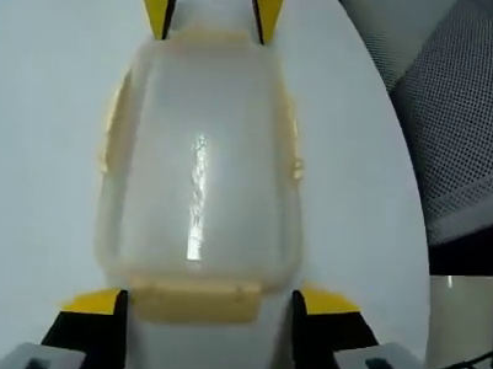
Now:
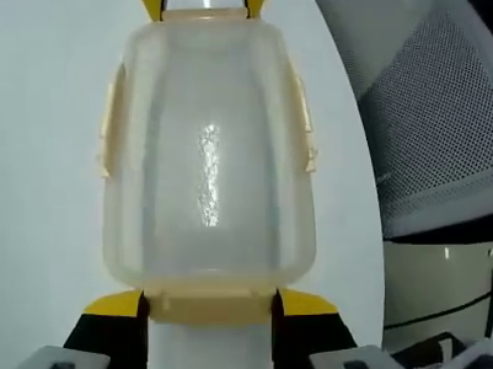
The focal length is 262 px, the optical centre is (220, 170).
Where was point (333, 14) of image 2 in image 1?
[350, 3]
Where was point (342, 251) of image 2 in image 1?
[381, 263]
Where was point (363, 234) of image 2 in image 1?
[405, 240]
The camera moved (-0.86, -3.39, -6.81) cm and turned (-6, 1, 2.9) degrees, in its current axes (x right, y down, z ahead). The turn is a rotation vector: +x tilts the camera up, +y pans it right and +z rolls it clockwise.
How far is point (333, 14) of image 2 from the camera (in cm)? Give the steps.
In image 1: (350, 3)
Lens distortion: too large to triangulate
Depth ≈ 33.2 cm
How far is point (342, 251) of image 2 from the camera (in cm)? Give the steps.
In image 1: (381, 263)
Lens distortion: too large to triangulate
Depth ≈ 20.8 cm
